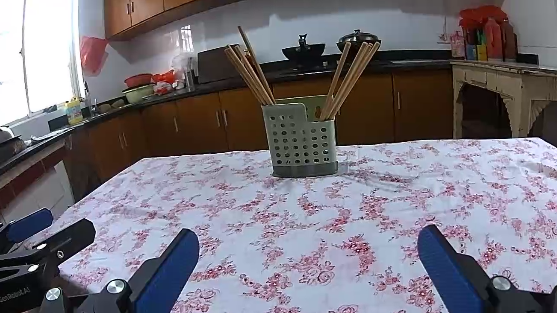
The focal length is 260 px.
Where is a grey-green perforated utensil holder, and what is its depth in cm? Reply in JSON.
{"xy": [301, 141], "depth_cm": 48.9}
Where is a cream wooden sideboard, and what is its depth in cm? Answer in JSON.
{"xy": [526, 89], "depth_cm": 70.7}
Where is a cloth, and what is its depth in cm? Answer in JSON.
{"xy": [310, 287], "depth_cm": 25.2}
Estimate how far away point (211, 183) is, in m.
0.526
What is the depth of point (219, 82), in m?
2.001
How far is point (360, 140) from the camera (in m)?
1.711
